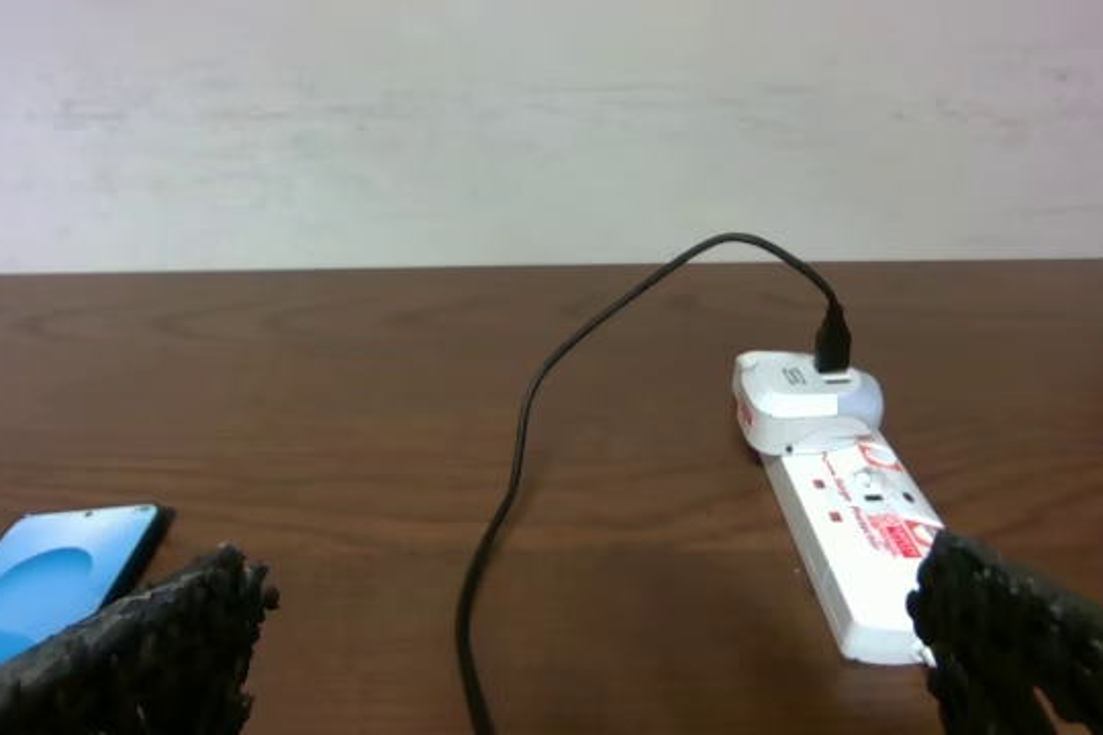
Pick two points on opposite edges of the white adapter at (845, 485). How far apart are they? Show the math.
Actual size ≈ 15.6 cm
Opposite edges: (786, 353), (922, 657)
Size in pixels = √((922 − 786)² + (657 − 353)²) = 333 px
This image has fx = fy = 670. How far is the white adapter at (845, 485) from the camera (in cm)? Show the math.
Depth = focal length × actual size / size in pixels = 670 × 15.6 / 333 = 31.4 cm
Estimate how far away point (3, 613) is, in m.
0.285
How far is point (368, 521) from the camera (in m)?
0.341
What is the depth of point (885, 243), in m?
0.615
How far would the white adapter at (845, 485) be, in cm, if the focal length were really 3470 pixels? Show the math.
Depth = focal length × actual size / size in pixels = 3470 × 15.6 / 333 = 162.6 cm
